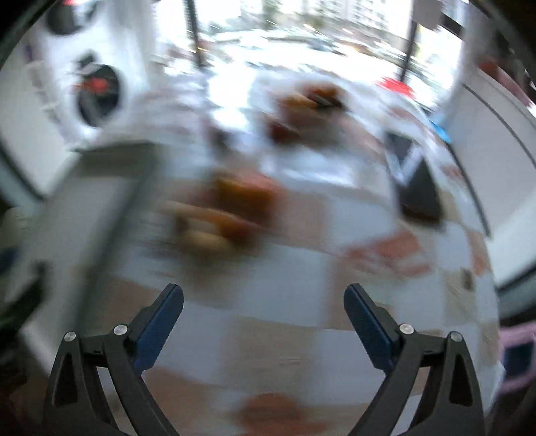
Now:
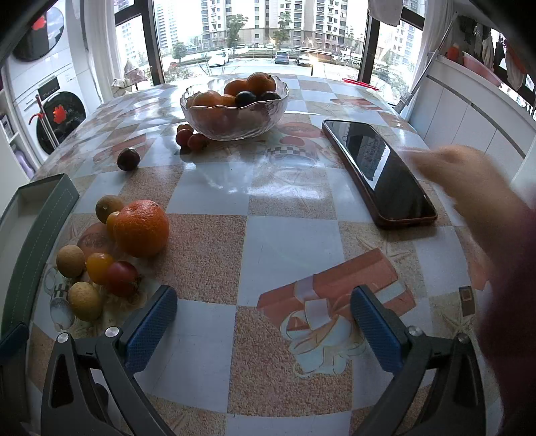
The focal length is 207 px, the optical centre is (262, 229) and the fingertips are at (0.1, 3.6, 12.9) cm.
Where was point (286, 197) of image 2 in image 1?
[348, 185]
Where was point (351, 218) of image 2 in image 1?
[393, 207]
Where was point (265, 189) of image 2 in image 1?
[333, 177]
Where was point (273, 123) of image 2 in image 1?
[334, 123]
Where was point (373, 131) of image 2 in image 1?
[411, 141]
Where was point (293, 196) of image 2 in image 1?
[353, 185]
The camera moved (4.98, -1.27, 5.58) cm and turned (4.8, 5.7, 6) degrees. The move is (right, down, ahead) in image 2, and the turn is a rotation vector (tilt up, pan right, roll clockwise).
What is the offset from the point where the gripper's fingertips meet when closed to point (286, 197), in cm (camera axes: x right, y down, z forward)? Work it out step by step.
In image 1: (348, 185)
Lens distortion: too large to triangulate
Depth ~ 15.6 cm
Right of the camera = (x - centre x) * depth / focal length = (286 - 262) * 15.6 / 207 = 1.8 cm
Down from the camera = (y - centre y) * depth / focal length = (197 - 229) * 15.6 / 207 = -2.4 cm
From the fingertips = (right, down, depth) - fingertips = (1.8, -2.4, 15.6) - (0.1, 3.6, 12.9) = (1.7, -6.0, 2.7) cm
Would closing now pinch that exact spot? no
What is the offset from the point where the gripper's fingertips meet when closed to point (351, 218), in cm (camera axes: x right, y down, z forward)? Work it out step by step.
In image 1: (393, 207)
Lens distortion: too large to triangulate
Depth ~ 14.5 cm
Right of the camera ~ 6.7 cm
Down from the camera ~ -0.8 cm
From the fingertips = (right, down, depth) - fingertips = (6.7, -0.8, 14.5) - (0.1, 3.6, 12.9) = (6.6, -4.4, 1.6) cm
Would closing now pinch that exact spot? no
